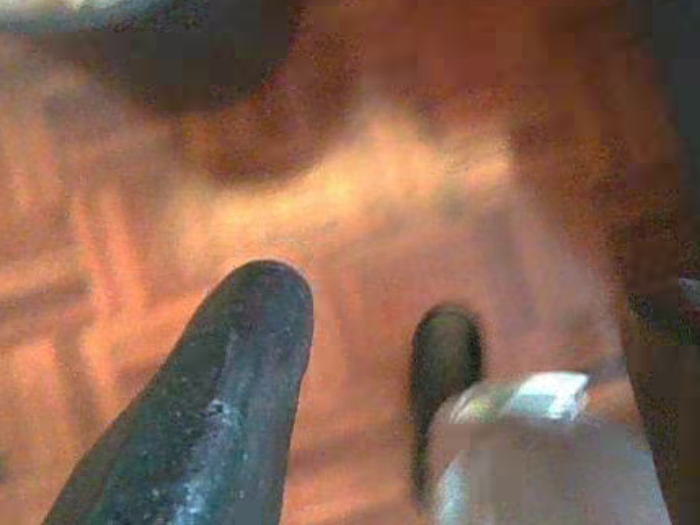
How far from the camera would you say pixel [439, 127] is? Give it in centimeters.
64.1 cm
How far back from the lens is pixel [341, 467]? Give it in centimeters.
63.4 cm
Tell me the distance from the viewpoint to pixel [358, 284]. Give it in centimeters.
64.2 cm
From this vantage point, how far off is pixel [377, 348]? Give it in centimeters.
63.8 cm
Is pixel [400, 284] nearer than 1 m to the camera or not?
yes
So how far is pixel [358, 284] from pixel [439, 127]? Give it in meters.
0.174 m
